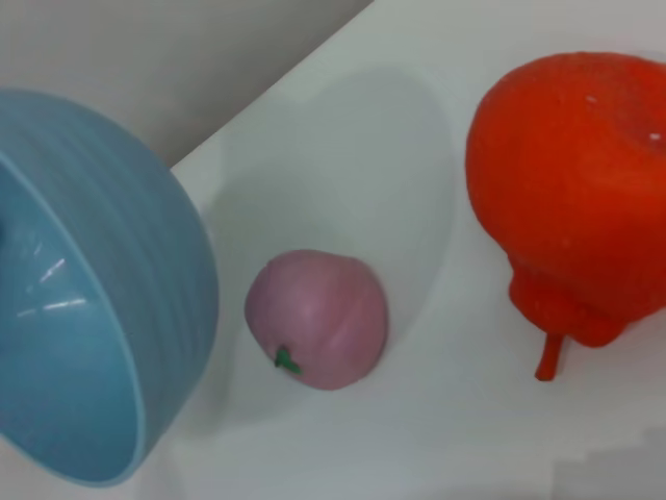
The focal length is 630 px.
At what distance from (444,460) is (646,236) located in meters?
0.124

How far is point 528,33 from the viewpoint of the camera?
255 millimetres

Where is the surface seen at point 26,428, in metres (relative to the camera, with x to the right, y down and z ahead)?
(-0.147, 0.083, 0.297)

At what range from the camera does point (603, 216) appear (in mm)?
158

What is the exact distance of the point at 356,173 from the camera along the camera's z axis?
12.38 inches

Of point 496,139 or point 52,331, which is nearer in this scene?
point 496,139

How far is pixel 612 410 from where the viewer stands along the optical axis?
20.0 centimetres

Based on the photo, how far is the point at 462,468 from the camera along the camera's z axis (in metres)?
0.235

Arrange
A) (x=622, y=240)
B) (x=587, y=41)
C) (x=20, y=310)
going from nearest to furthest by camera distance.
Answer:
(x=622, y=240)
(x=587, y=41)
(x=20, y=310)

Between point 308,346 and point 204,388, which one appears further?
point 204,388

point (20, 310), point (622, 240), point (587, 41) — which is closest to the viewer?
point (622, 240)

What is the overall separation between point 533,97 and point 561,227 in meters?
0.036

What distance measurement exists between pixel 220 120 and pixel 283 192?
13.3cm

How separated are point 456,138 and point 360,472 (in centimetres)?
14.9

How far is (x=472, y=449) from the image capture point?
0.767ft

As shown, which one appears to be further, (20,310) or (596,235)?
(20,310)

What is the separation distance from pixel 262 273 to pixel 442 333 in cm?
8.2

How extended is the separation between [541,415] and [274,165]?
0.704 feet

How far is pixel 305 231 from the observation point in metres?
0.335

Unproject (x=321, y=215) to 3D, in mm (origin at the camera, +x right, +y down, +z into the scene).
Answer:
(-10, -19, 328)

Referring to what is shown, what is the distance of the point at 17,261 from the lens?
320 millimetres

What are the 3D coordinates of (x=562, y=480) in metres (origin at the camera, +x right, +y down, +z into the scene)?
(0.072, 0.075, 0.207)

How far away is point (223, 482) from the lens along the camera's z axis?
341mm
